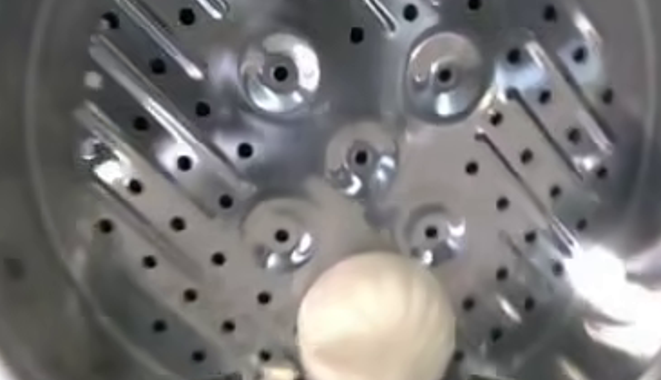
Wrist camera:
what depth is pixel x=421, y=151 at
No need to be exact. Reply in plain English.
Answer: Depth: 28 cm.
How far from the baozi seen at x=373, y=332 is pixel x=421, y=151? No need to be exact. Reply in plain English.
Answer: Somewhere around 9 cm.
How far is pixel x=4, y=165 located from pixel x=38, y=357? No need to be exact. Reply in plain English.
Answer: It's about 7 cm.
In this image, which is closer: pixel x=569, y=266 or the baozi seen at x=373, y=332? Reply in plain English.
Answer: The baozi seen at x=373, y=332 is the nearer one.
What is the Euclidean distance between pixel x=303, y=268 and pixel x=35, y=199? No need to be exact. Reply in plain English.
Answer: Close to 12 cm.
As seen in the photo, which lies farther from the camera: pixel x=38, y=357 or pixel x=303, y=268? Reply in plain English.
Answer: The farther one is pixel x=303, y=268.
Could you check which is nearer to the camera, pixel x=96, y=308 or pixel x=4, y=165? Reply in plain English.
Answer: Pixel x=4, y=165, by the look of it.
